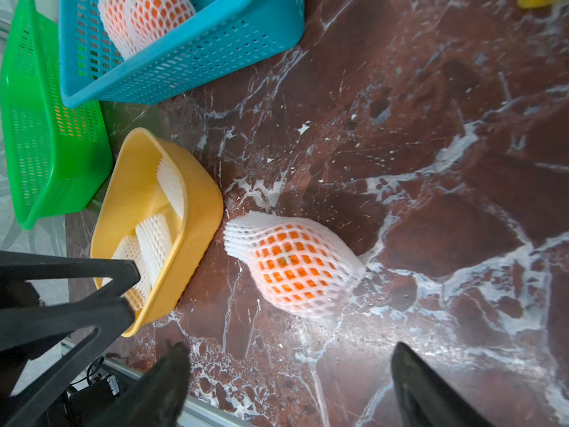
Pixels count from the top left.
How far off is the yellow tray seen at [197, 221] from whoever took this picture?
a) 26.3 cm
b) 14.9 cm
a)
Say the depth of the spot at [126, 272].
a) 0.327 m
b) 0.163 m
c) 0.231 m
b)
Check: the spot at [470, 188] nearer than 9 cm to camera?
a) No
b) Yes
a)
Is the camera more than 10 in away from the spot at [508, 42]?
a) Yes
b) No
b)
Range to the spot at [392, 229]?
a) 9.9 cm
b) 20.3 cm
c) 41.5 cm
b)
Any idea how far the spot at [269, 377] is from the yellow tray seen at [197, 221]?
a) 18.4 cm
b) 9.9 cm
a)
